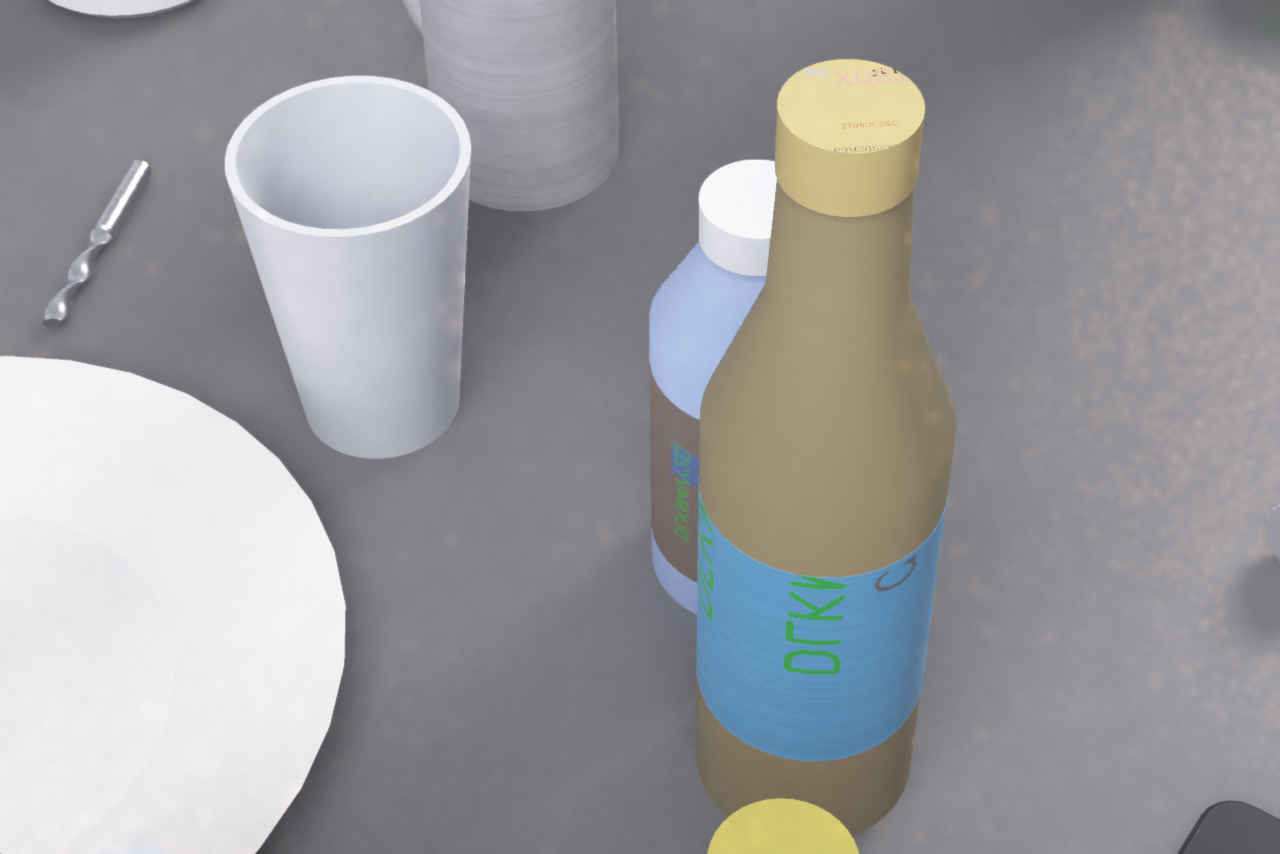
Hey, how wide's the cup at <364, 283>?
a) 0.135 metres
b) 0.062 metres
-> b)
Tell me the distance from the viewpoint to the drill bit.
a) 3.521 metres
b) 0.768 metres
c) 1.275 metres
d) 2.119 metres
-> b)
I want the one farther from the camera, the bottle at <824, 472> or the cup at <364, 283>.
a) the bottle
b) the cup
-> b)
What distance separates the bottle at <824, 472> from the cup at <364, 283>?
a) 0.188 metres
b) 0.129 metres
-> a)
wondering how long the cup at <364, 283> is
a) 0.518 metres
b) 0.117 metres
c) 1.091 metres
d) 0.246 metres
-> b)
